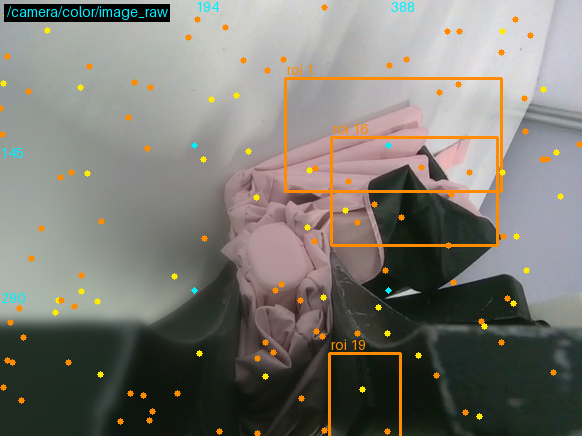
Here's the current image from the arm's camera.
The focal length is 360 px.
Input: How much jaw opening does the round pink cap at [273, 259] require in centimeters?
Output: Side to side, the width of the round pink cap at [273, 259] is about 1.9 cm.
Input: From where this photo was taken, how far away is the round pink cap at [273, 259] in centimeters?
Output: From the viewpoint of this photo, the round pink cap at [273, 259] is 11.6 cm away.
